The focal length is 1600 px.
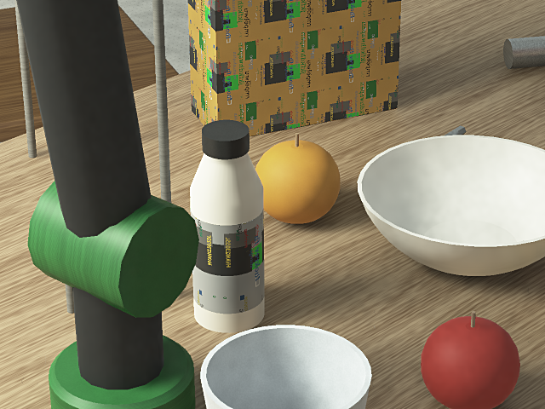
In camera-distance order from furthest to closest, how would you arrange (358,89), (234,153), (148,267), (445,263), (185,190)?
(358,89) → (185,190) → (445,263) → (234,153) → (148,267)

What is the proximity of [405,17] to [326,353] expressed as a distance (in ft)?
2.293

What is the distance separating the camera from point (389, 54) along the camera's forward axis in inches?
51.91

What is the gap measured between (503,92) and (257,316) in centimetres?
41.5

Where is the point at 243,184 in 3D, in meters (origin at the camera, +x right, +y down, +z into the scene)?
(-0.018, -0.013, 1.009)

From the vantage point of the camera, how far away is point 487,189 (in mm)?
1187

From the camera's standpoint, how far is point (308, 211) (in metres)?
1.153

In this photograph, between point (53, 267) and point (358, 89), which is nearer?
point (53, 267)

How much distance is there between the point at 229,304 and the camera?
1043 mm

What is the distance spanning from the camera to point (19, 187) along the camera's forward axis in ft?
4.034

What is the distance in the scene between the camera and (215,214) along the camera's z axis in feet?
3.317

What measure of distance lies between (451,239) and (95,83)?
0.398m

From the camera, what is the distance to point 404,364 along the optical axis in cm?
102.2

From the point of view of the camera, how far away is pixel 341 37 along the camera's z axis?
1.293 metres

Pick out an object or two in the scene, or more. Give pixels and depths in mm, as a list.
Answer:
- bowl (460, 202): 1186 mm

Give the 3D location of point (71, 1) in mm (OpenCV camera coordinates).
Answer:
(-100, -102, 801)

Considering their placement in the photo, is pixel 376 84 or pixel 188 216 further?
pixel 376 84

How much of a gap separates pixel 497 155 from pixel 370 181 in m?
0.106
